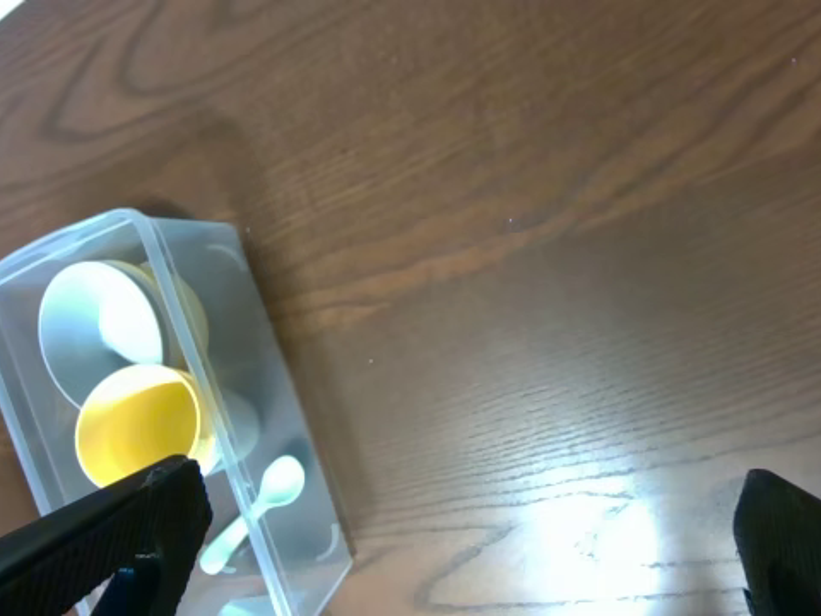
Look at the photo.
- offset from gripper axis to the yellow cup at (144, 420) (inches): 8.3 left / 5.8 down
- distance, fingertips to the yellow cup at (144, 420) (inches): 13.5
